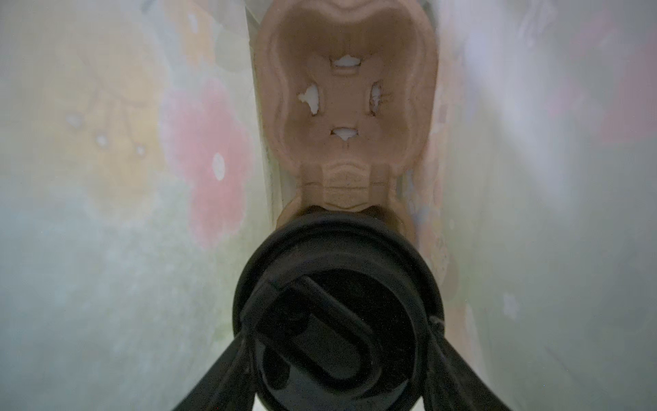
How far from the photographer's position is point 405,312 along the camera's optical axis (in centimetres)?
7.6

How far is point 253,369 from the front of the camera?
82 mm

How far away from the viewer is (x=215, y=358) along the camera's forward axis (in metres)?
0.196

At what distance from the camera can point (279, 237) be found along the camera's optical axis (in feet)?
0.278

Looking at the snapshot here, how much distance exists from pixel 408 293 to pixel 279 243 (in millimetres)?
47

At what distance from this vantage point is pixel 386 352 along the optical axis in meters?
0.079

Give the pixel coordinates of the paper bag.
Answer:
(124,178)

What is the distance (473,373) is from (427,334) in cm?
1.6

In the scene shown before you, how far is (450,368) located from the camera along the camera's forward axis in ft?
0.207

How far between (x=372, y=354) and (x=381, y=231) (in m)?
0.038

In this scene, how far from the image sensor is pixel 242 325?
3.16 inches

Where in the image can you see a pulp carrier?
[345, 89]

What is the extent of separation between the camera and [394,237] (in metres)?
0.083

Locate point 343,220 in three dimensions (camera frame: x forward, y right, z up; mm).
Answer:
(83, 2, -6)

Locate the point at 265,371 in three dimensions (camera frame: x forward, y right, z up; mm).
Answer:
(80, -25, -55)
